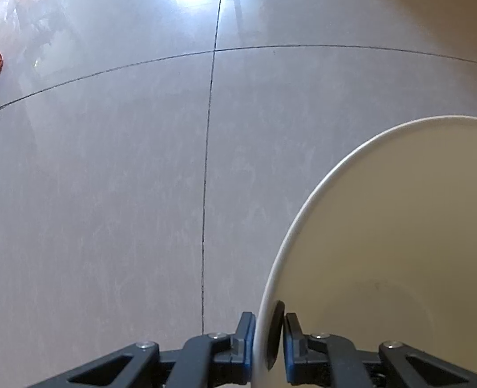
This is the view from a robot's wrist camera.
point column 466, row 123 z-depth ... 14.1 cm
the cream plastic bucket at column 474, row 228 z-depth ... 17.8 cm
point column 444, row 227 distance from lens ... 18.7 cm
nearer item, point column 152, row 294 vs point column 185, row 136 ... point column 152, row 294
d(point column 444, row 227, the cream plastic bucket at column 474, row 228) ... 2.1 cm
